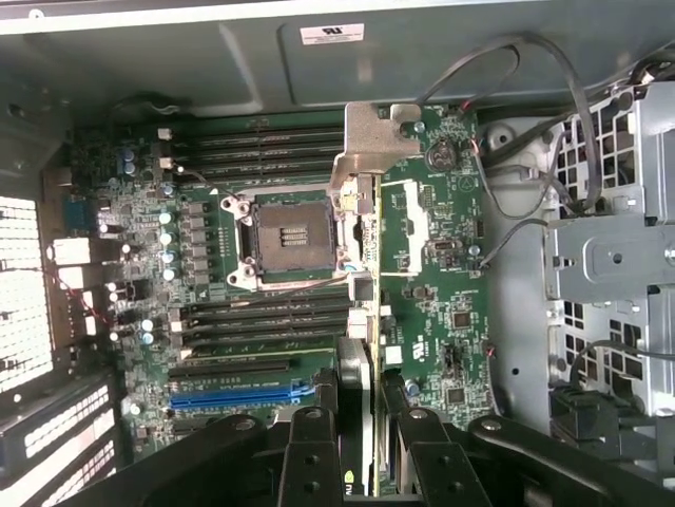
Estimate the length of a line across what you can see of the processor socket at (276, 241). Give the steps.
Real span ≈ 7.5 cm
Edges: (237, 244), (339, 237)
Span in the image = sqrt((339 - 237)^2 + (244 - 237)^2) = 102 px
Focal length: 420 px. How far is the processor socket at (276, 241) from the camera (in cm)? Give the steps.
Distance = focal length * real span / span in the image = 420 * 7.5 / 102 = 30.9 cm
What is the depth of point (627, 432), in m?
0.243
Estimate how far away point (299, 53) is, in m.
0.219
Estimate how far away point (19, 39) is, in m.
0.180
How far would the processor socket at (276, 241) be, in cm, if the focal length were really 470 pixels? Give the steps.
Distance = focal length * real span / span in the image = 470 * 7.5 / 102 = 34.6 cm
